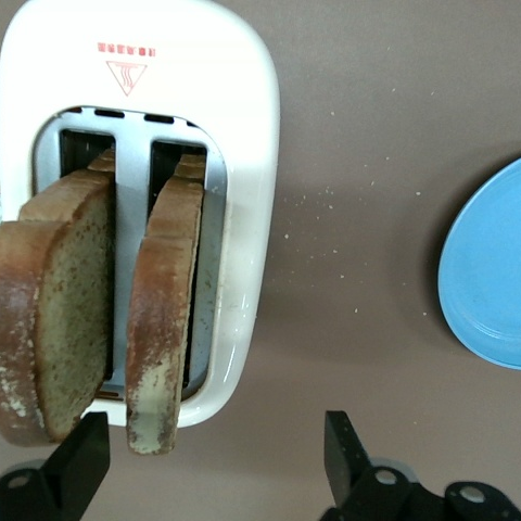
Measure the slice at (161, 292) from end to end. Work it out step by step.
True span: about 12.3 cm
Endpoints: (144, 452), (174, 172)
Span in the image = sqrt((174 - 144)^2 + (452 - 172)^2) = 282 px
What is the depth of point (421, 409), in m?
0.419
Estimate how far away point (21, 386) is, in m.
0.142
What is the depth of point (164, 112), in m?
0.180
